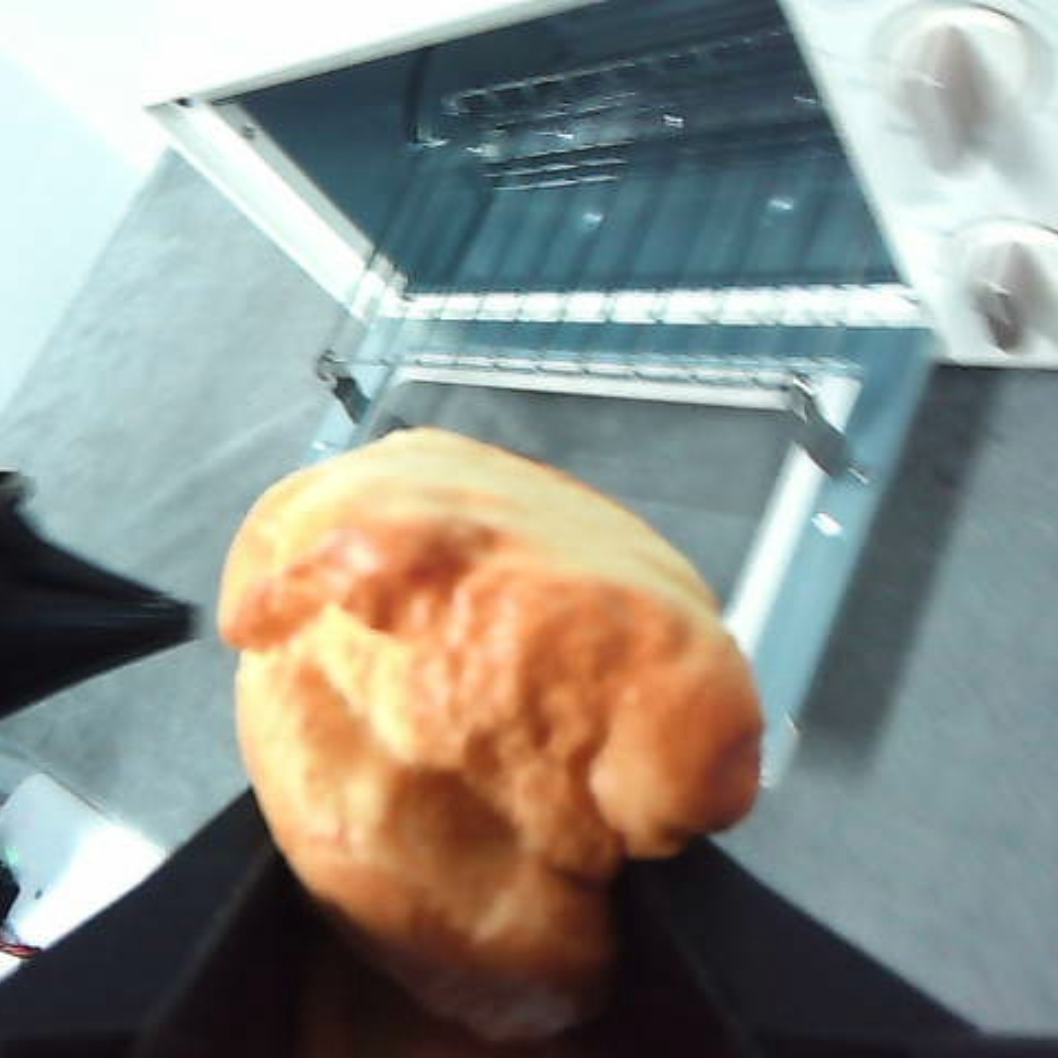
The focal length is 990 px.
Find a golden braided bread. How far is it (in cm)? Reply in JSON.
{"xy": [477, 704], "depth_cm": 7.8}
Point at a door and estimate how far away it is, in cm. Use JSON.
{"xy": [810, 574], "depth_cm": 32.1}
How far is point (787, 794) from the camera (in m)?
0.334
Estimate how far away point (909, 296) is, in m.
0.328
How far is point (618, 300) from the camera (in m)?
0.428
